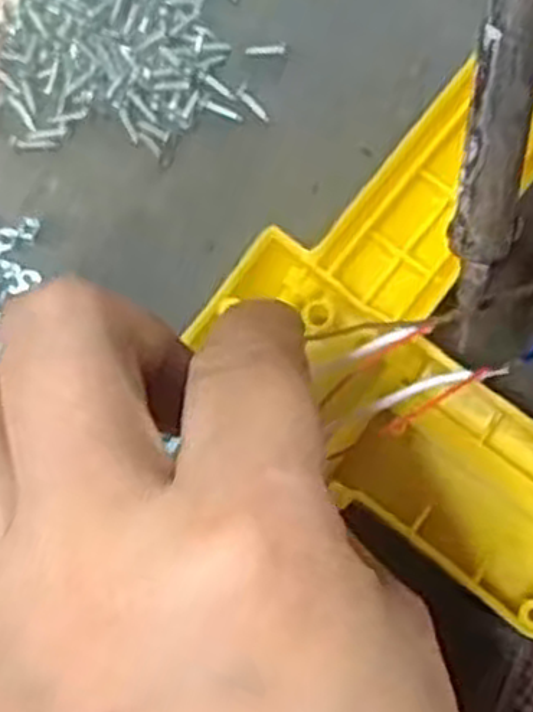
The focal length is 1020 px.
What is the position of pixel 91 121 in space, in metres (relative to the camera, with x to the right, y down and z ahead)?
(-0.053, -0.070, 0.310)

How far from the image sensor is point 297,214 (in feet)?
0.980

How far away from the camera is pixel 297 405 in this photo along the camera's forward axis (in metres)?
0.150

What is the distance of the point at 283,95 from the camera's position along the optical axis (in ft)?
1.032

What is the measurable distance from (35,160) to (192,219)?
0.051 m

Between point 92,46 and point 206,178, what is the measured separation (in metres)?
0.054

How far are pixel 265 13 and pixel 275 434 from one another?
217 mm

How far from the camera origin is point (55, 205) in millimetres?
305

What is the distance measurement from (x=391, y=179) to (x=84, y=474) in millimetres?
150

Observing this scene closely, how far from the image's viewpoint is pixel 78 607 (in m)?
0.130

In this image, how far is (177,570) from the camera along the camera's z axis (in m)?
0.128

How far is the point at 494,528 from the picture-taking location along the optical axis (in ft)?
0.874

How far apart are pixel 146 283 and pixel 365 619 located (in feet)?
0.594

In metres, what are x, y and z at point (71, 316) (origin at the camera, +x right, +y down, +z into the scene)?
(-0.029, -0.006, 0.151)

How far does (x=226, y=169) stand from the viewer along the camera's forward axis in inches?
12.02

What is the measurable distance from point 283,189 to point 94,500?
0.182 metres

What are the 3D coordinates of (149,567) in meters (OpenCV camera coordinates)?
(-0.015, 0.027, 0.130)

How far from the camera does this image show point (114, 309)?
0.531ft
